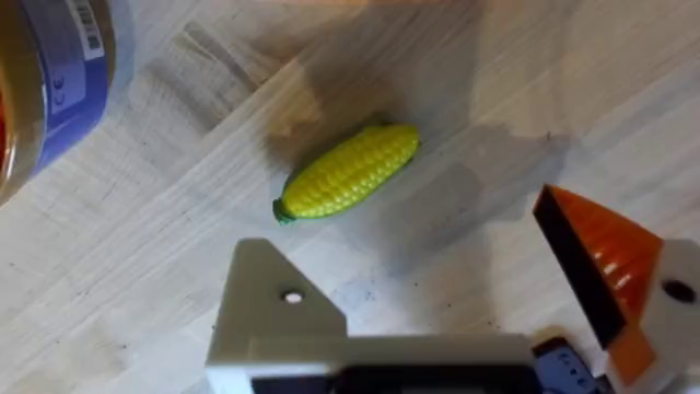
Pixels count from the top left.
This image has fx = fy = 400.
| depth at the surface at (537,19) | 21.9 cm |
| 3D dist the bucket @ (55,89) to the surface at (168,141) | 8.8 cm |
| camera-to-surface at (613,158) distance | 25.2 cm |
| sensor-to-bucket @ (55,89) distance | 15.1 cm |
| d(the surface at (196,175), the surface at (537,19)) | 21.7 cm |
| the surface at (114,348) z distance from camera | 29.7 cm |
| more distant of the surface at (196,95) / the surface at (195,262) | The surface at (195,262) |
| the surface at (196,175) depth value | 24.7 cm |
